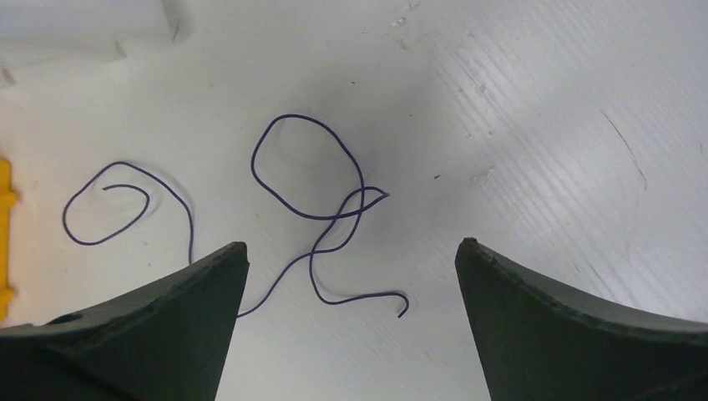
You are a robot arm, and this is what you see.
[INFO] the surface at <456, 77> z-depth (cm): 19
[INFO] greater camera distance (the surface at <164, 120>, the surface at <55, 246>): surface at <55, 246>
[INFO] Euclidean distance the surface at <403, 264> to the surface at <201, 176> (cm): 14
[INFO] the surface at <273, 344> camera distance (cm): 26
[INFO] depth at the surface at <592, 181> (cm): 19
[INFO] distance camera to the surface at <403, 264> (cm): 23
[INFO] camera-to-surface at <201, 176> distance (cm): 24
[INFO] measured distance the surface at <273, 344> to the surface at <592, 181> (cm): 23
